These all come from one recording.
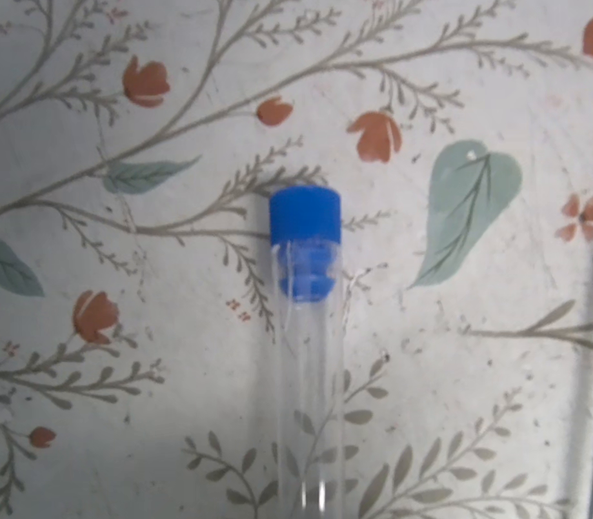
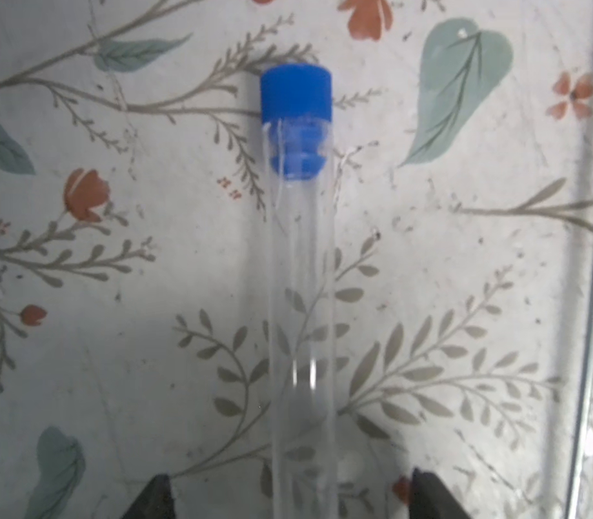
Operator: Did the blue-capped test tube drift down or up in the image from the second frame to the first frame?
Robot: Down
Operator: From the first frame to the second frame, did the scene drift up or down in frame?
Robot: Up
